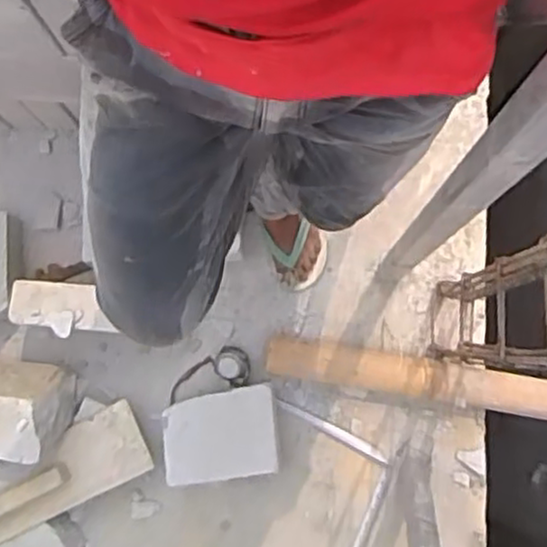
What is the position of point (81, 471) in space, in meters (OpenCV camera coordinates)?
(-0.318, 0.323, 1.226)

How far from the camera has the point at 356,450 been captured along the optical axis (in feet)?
4.310

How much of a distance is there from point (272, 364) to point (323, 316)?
0.471 ft

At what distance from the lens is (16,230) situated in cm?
132.3

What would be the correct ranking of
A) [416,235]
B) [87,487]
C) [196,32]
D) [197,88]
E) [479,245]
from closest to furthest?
[196,32], [197,88], [416,235], [87,487], [479,245]

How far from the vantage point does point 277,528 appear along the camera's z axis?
1287 mm

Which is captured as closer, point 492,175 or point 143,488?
point 492,175

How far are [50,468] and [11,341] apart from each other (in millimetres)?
257

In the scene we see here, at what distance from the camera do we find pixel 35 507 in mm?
1213

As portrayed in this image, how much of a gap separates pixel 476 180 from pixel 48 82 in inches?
32.77

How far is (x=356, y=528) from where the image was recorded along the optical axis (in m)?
1.287

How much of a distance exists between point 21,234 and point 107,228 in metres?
0.721

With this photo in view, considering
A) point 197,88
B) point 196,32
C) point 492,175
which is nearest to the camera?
point 196,32

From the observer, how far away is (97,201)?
66.0 cm

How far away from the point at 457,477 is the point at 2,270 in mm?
876

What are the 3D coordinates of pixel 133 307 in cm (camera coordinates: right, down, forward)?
(-14.3, 3.3, 73.4)

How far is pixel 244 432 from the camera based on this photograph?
4.023ft

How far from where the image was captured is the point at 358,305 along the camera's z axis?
1.347m

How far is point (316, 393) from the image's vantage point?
1.323m

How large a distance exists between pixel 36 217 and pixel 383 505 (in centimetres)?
81.0

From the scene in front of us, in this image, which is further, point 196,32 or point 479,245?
point 479,245

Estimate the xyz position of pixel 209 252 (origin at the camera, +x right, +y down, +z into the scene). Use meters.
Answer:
(-0.065, -0.023, 0.729)

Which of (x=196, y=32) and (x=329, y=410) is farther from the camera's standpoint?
(x=329, y=410)
